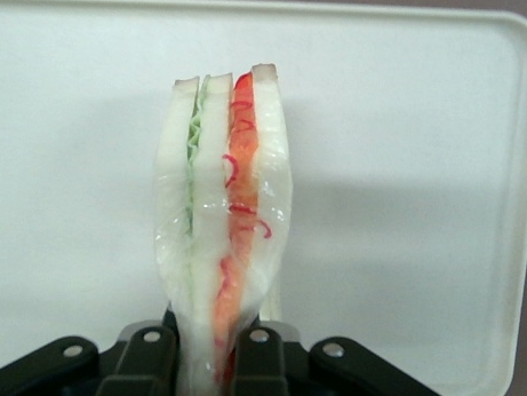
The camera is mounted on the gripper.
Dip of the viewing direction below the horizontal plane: 76 deg
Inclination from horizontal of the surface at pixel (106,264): 0 deg
